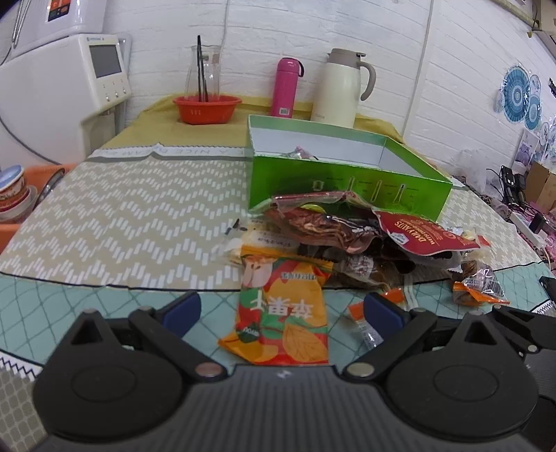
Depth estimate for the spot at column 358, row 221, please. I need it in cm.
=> 24.4 cm
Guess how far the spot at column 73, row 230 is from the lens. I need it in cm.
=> 21.4 cm
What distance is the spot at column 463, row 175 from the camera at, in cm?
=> 92.1 cm
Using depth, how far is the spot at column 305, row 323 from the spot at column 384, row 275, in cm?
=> 8.6 cm
